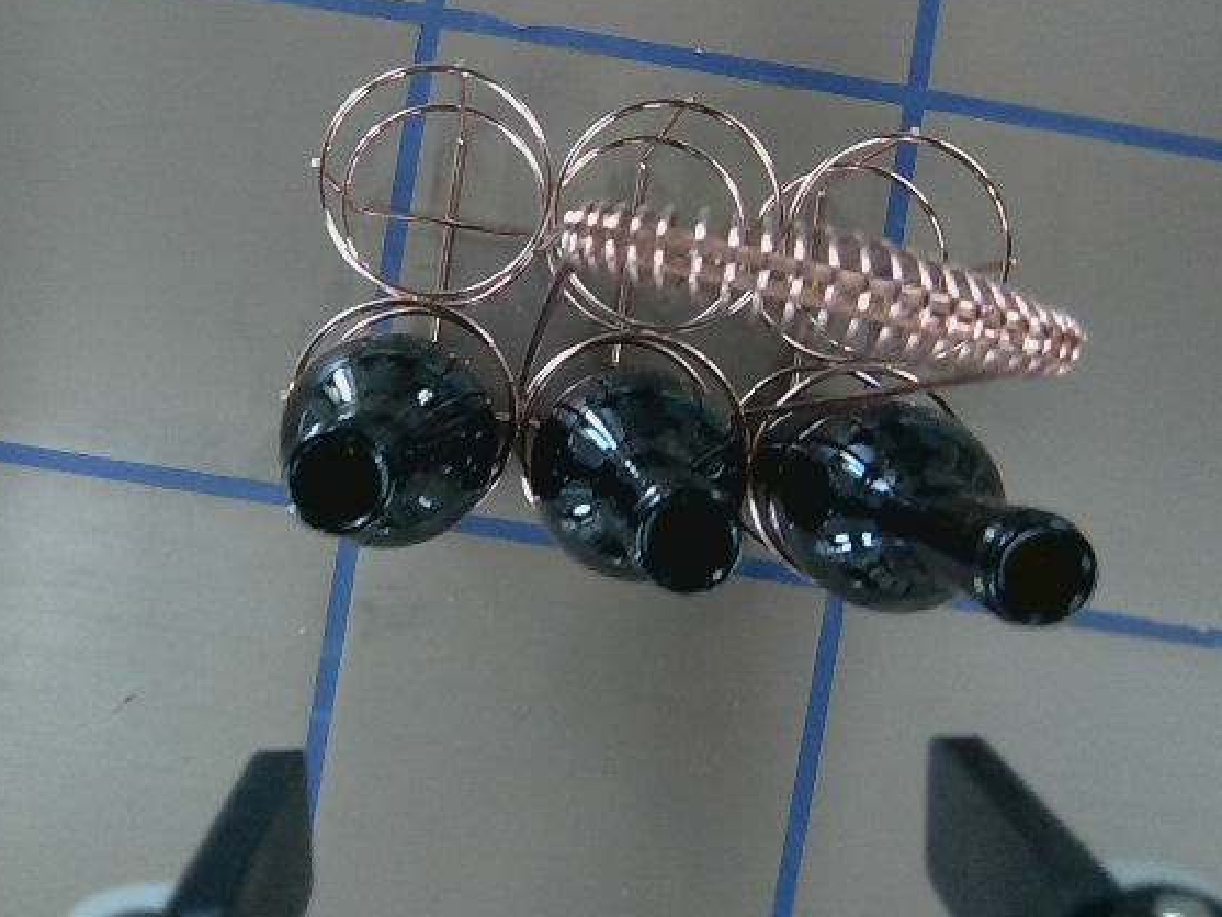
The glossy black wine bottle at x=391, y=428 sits 25.0 centimetres from the camera.
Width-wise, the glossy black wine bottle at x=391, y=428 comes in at 6.9 centimetres.
